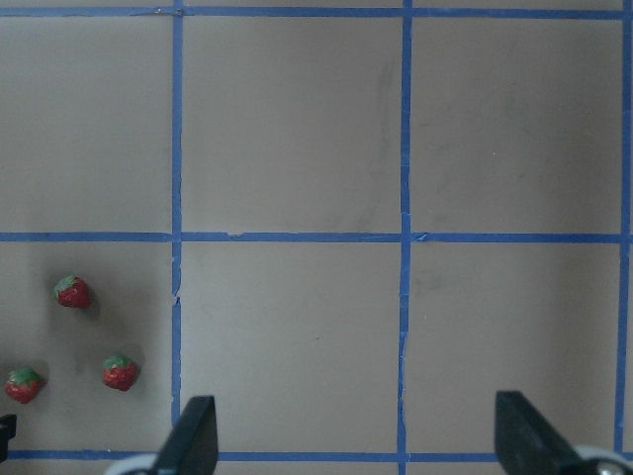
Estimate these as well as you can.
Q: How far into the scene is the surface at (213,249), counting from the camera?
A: 19.3 inches, roughly.
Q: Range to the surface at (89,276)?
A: 19.3 inches, roughly.
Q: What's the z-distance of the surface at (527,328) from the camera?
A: Somewhere near 19.3 inches.
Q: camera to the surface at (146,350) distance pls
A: It's 19.3 inches away.
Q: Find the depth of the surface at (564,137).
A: The camera is 19.3 inches from the surface at (564,137).
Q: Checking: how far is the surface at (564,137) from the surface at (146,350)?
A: It's about 19.8 inches.
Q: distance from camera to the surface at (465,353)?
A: Looks like 19.3 inches.
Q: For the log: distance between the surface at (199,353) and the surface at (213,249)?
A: Approximately 4.4 inches.
